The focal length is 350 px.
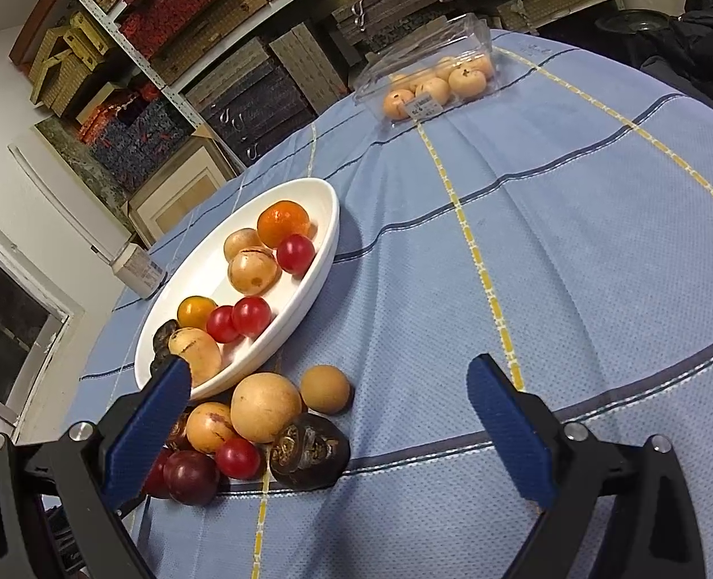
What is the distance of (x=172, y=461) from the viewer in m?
0.180

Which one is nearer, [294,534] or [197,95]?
[294,534]

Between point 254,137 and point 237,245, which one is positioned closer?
point 237,245

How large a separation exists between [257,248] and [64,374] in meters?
1.359

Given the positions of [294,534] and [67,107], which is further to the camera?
[67,107]

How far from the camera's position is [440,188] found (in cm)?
26.5

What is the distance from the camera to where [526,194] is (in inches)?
8.12

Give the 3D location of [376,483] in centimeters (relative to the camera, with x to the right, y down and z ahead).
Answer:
(1.1, 9.4, 15.1)

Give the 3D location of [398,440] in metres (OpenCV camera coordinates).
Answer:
(0.021, 0.074, 0.160)

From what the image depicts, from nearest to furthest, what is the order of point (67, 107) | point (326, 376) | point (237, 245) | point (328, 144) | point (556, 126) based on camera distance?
point (326, 376), point (556, 126), point (237, 245), point (328, 144), point (67, 107)

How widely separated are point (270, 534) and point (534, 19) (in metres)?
1.448

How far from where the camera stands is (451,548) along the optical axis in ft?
0.368

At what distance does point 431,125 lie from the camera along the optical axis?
0.339 metres

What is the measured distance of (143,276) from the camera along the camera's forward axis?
0.488 meters

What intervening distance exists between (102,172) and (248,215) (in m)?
1.597

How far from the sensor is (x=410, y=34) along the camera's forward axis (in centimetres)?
99.8

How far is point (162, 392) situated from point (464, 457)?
0.124 meters

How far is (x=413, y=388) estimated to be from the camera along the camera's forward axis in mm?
175

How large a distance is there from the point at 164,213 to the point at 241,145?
48.1 cm

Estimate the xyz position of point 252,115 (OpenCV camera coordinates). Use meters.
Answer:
(-0.412, -0.699, 1.234)

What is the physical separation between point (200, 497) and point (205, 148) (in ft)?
4.464

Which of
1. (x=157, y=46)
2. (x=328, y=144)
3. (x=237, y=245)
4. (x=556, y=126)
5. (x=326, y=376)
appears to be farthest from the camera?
(x=157, y=46)

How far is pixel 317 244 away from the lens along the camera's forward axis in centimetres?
29.7
